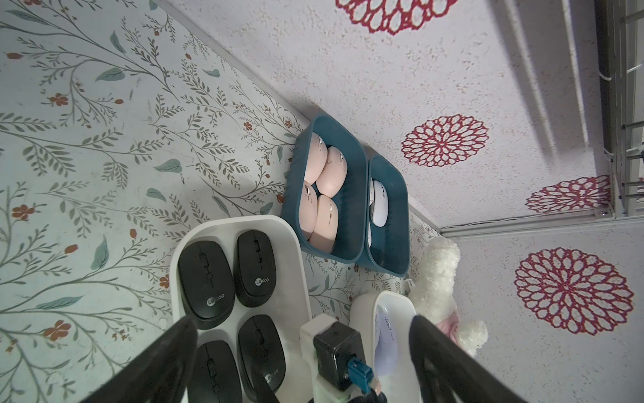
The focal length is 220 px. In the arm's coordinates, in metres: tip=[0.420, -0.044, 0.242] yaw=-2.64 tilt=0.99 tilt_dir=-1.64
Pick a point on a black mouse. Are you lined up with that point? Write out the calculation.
Black mouse: pixel (204, 269)
Where the gripper would land if lowered straight down: (188, 296)
Offset right in the image ≈ 0.015 m
Offset up in the image ≈ 0.027 m
Image right, in the arm's axes = (cos(yaw), sin(yaw)) = (cos(-2.64), sin(-2.64)) = (-0.877, -0.481)
Image up, in the arm's axes = (-sin(yaw), cos(yaw)) = (0.481, -0.877)
Move = offset right × image right + offset up × image up = 0.015 × (-0.877, -0.481) + 0.027 × (0.481, -0.877) = (0.000, -0.031) m
New position = tip + move = (0.420, -0.044) + (0.000, -0.031) = (0.420, -0.075) m
Distance to move = √(0.000² + (-0.031)²) = 0.031 m
Lined up (within 0.02 m)? 0.031 ≥ 0.02, so no
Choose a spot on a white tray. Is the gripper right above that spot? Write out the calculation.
White tray: pixel (287, 307)
Where the gripper would land if lowered straight down: (188, 296)
Offset right in the image ≈ 0.143 m
Offset up in the image ≈ -0.022 m
Image right, in the arm's axes = (cos(yaw), sin(yaw)) = (cos(-2.64), sin(-2.64)) = (-0.877, -0.481)
Image up, in the arm's axes = (-sin(yaw), cos(yaw)) = (0.481, -0.877)
Move = offset right × image right + offset up × image up = 0.143 × (-0.877, -0.481) + (-0.022) × (0.481, -0.877) = (-0.136, -0.049) m
New position = tip + move = (0.420, -0.044) + (-0.136, -0.049) = (0.284, -0.093) m
Distance to move = √((-0.136)² + (-0.049)²) = 0.145 m
Lined up (within 0.02 m)? 0.145 ≥ 0.02, so no
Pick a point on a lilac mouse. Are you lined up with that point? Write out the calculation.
Lilac mouse: pixel (385, 358)
Where the gripper would land if lowered straight down: (188, 296)
Offset right in the image ≈ 0.373 m
Offset up in the image ≈ -0.127 m
Image right, in the arm's axes = (cos(yaw), sin(yaw)) = (cos(-2.64), sin(-2.64)) = (-0.877, -0.481)
Image up, in the arm's axes = (-sin(yaw), cos(yaw)) = (0.481, -0.877)
Move = offset right × image right + offset up × image up = 0.373 × (-0.877, -0.481) + (-0.127) × (0.481, -0.877) = (-0.388, -0.068) m
New position = tip + move = (0.420, -0.044) + (-0.388, -0.068) = (0.032, -0.112) m
Distance to move = √((-0.388)² + (-0.068)²) = 0.394 m
Lined up (within 0.02 m)? 0.394 ≥ 0.02, so no
